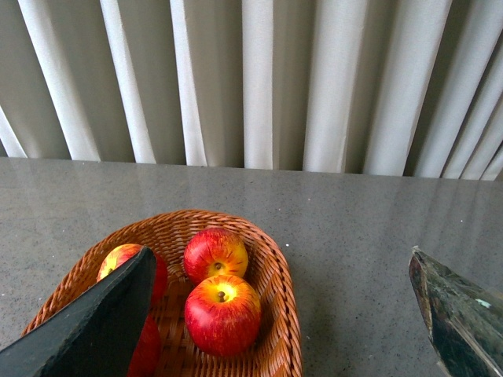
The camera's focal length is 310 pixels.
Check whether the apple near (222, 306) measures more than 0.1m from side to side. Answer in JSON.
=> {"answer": false}
